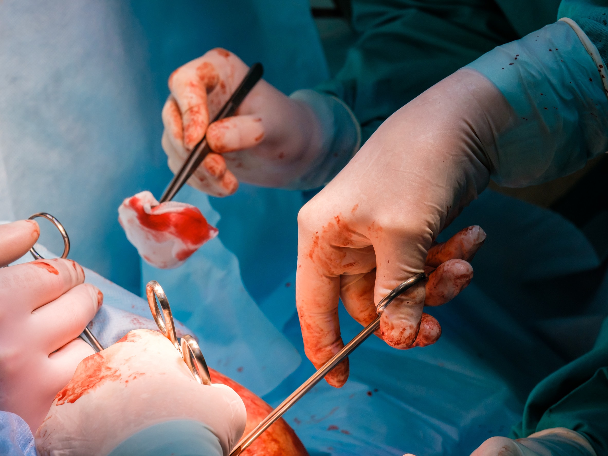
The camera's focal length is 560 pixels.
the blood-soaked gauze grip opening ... 6.1 centimeters
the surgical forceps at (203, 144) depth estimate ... 37.7 centimeters
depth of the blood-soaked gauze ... 37.6 centimeters
